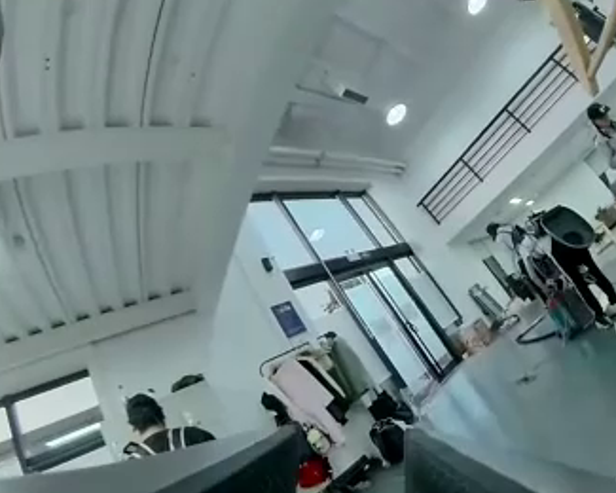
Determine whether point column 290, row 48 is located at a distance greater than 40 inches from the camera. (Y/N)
Y
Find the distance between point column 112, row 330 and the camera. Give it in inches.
About 91.9 inches
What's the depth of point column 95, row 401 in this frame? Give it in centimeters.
About 196.0 centimeters
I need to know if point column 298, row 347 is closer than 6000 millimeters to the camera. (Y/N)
Y
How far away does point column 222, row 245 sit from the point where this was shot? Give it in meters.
About 2.354 meters
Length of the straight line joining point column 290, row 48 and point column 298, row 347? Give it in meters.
About 2.805 meters
